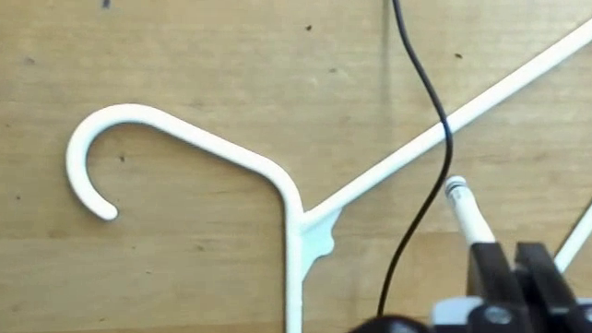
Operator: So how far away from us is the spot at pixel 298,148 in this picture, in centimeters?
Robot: 32.1 centimeters
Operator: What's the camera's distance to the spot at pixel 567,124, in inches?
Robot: 12.3 inches
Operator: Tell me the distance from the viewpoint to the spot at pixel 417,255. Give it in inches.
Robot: 13.2 inches
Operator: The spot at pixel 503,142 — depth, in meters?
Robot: 0.317 meters
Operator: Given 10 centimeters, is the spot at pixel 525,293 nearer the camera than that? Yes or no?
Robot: No
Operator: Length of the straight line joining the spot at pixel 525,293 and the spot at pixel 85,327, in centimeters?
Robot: 26.7 centimeters
